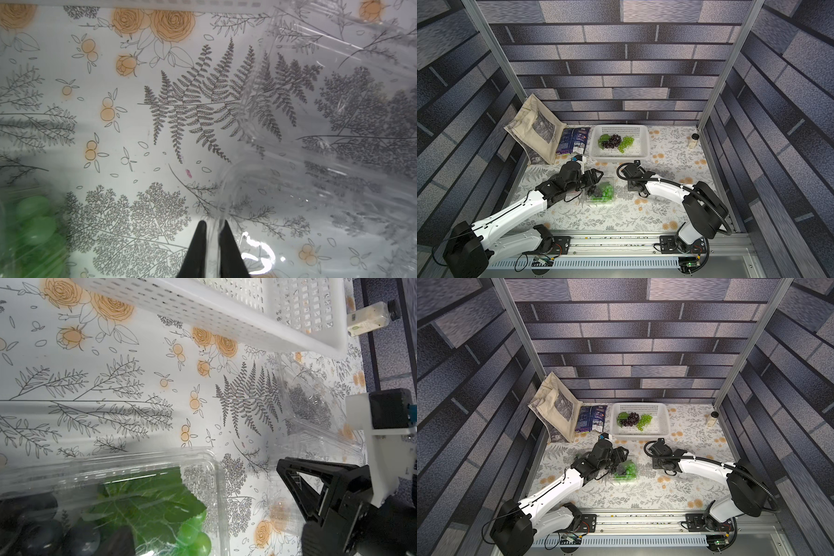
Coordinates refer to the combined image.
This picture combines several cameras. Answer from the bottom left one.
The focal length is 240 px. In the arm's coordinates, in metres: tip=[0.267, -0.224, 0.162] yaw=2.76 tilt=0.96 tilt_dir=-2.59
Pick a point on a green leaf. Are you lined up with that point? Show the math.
Green leaf: at (150, 504)
Going straight down, the gripper lands at: (122, 503)
Offset right in the image ≈ 0.017 m
Offset up in the image ≈ -0.001 m
Image right, in the arm's axes = (cos(yaw), sin(yaw)) = (cos(2.76), sin(2.76)) = (-0.928, 0.372)
Image up, in the arm's axes = (-sin(yaw), cos(yaw)) = (-0.372, -0.928)
Move = offset right · image right + offset up · image up = 0.017 · (-0.928, 0.372) + (-0.001) · (-0.372, -0.928) = (-0.015, 0.007) m
Target = tip + move = (0.267, -0.224) + (-0.015, 0.007) = (0.252, -0.217) m
Length of the move = √((-0.015)² + 0.007²) = 0.017 m
Lined up (within 0.02 m)? 0.017 < 0.02, so yes
